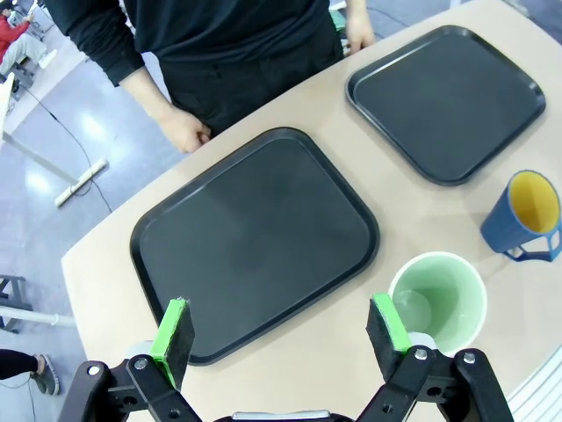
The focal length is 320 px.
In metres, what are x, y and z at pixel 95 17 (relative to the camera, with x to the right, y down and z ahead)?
(-0.295, -0.318, 0.374)

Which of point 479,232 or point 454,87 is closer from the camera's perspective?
point 479,232

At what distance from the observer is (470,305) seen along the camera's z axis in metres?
0.24

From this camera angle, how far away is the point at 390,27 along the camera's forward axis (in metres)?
1.68

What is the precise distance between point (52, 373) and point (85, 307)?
1.55 meters

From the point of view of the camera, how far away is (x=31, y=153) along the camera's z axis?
1.48m

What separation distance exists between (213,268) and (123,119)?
1.93 m

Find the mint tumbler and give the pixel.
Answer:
(439, 299)

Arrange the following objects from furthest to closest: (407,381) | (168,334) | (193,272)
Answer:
(193,272), (168,334), (407,381)

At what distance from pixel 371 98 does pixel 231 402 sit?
516 mm

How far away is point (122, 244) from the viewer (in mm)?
511

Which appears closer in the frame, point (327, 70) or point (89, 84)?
point (327, 70)

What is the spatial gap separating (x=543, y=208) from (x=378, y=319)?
13.18 inches

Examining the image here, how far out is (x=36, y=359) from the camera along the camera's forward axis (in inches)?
55.49

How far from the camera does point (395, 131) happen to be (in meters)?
0.46

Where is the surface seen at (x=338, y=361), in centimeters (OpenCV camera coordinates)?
(7.5, 18.5, 37.4)

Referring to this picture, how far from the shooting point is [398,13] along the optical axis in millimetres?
1714

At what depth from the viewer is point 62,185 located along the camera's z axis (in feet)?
6.21
